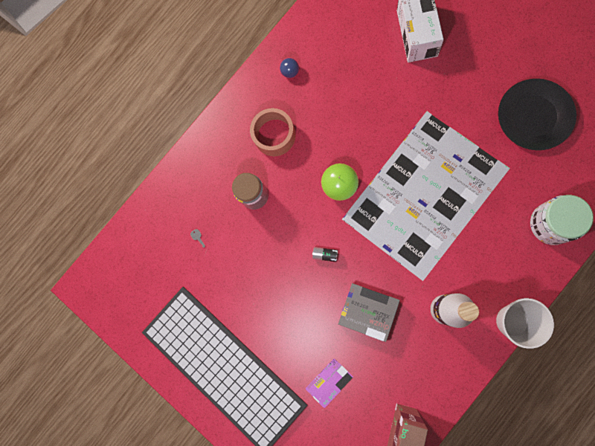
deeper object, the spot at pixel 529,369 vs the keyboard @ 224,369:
The spot at pixel 529,369.
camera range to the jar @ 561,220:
98 cm.
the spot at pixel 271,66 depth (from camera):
119 cm.
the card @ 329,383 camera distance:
108 cm.
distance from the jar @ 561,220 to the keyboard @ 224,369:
72 cm.
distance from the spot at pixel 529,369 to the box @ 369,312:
111 cm.
